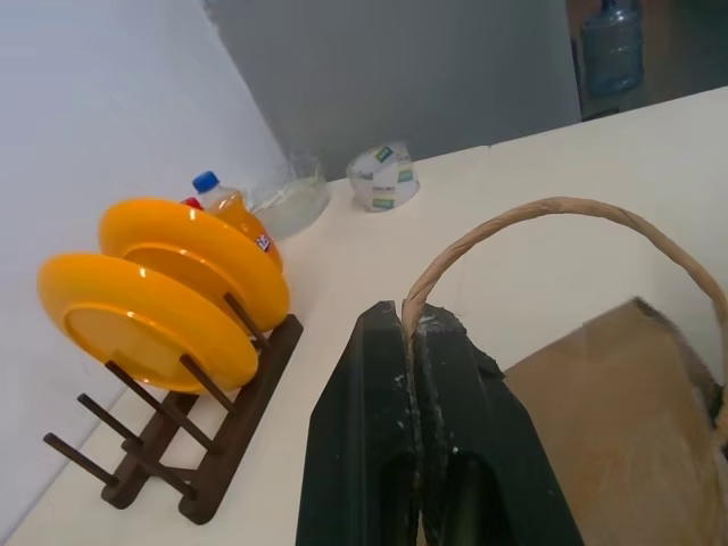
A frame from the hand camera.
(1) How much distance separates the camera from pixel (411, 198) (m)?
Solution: Around 0.594 m.
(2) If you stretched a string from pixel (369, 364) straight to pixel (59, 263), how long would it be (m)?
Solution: Roughly 0.331 m in a straight line.
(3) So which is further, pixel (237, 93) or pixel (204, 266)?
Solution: That would be pixel (237, 93).
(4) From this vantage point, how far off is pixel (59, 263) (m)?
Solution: Depth: 0.317 m.
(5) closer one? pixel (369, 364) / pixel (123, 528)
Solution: Closer: pixel (369, 364)
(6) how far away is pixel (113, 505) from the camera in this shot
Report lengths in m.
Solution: Approximately 0.382 m.
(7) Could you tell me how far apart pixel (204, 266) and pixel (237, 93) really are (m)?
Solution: Estimated: 0.490 m.
